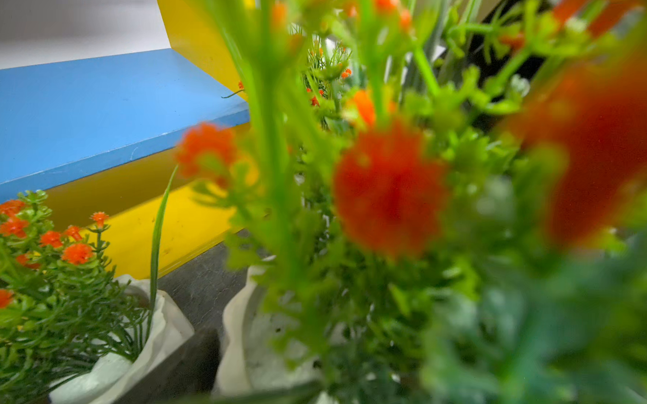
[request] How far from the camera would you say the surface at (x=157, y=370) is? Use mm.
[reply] The depth is 77 millimetres.
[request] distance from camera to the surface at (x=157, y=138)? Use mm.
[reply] Its depth is about 198 millimetres.
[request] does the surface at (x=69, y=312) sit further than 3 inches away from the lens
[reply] Yes
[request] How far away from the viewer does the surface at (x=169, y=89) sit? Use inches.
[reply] Maybe 10.0 inches.
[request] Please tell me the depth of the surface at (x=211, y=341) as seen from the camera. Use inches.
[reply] About 3.9 inches from the camera.
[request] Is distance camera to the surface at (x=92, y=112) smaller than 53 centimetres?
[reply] Yes
